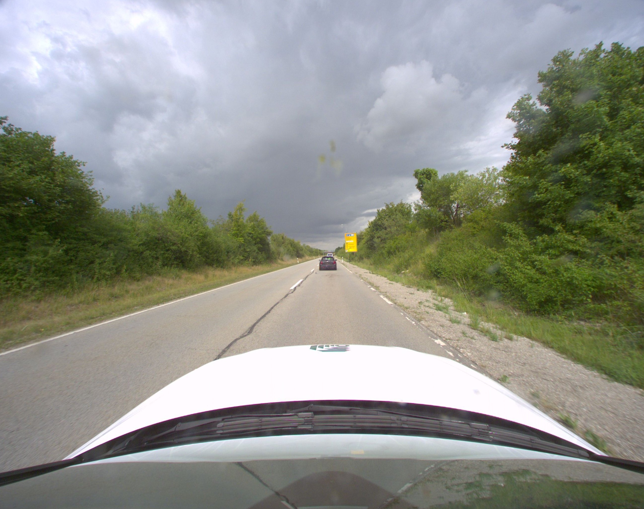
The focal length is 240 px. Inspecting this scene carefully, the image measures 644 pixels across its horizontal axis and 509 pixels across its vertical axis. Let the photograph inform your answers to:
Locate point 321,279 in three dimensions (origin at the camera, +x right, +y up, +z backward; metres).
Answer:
(-0.02, -1.52, -14.75)

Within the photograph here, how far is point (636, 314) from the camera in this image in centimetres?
458

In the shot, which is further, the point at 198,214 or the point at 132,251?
the point at 198,214

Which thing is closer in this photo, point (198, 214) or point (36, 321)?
point (36, 321)

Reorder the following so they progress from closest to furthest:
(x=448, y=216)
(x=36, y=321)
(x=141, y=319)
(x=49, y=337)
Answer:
(x=49, y=337), (x=141, y=319), (x=36, y=321), (x=448, y=216)

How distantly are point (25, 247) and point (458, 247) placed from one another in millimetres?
18171

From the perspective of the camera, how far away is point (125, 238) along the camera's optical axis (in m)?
12.7

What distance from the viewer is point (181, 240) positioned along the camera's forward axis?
53.8 ft

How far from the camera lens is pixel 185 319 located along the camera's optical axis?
5.95 metres

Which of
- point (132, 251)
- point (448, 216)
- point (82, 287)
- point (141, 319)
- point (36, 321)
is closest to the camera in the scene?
point (141, 319)

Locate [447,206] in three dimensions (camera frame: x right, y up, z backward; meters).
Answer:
(10.93, 4.08, -20.74)

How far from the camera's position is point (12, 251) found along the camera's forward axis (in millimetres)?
8076

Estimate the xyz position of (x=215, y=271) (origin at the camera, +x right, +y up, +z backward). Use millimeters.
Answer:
(-8918, -1389, -20499)

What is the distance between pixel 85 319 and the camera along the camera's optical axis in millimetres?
6497

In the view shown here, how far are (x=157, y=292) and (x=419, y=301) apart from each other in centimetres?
1178

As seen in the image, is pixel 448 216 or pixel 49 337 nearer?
pixel 49 337

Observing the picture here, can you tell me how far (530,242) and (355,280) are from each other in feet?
27.1

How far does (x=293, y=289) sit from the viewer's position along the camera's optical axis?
425 inches

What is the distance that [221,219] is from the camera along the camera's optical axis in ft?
101

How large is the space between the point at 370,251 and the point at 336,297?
98.3ft

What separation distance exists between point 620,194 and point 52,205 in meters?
18.4

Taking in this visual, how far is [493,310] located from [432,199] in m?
15.6

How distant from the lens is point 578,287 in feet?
17.7
